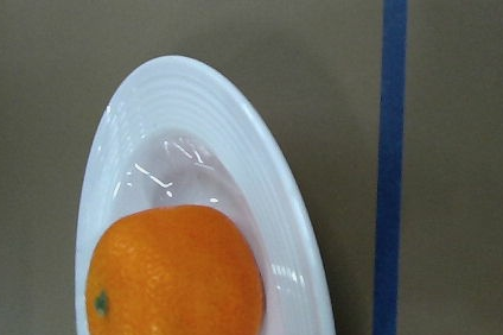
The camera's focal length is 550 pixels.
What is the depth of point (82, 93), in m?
0.349
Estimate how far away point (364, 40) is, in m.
0.215
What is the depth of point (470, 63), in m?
0.188
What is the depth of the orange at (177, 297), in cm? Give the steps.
Real size ≈ 6.6 cm
Endpoints: (87, 313), (261, 284)
Size in pixels = sqrt((261 - 87)^2 + (313 - 284)^2) = 176 px
Depth = focal length * real size / size in pixels = 550 * 6.6 / 176 = 20.6 cm
